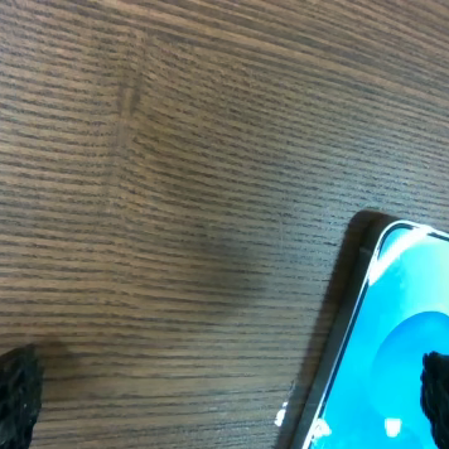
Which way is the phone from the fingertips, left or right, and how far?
Right by 6.6 cm.

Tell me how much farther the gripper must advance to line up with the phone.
4.4 cm.

